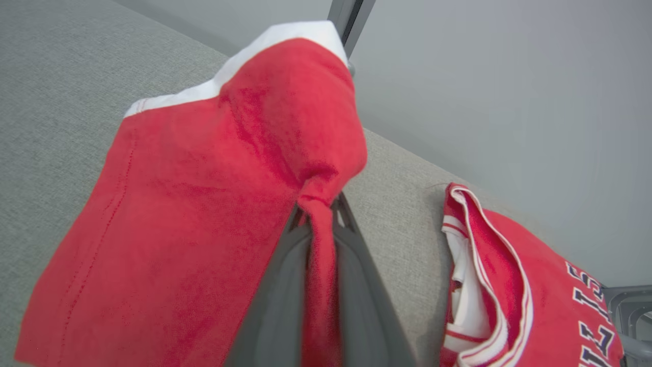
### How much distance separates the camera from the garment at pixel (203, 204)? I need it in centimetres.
12.6 cm

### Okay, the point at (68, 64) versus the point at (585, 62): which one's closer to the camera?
the point at (68, 64)

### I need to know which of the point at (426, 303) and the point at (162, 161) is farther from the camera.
the point at (426, 303)

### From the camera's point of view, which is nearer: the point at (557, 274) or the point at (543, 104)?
the point at (557, 274)

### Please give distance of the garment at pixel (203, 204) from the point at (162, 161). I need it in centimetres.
3.6 cm

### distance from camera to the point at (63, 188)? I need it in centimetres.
15.6 cm

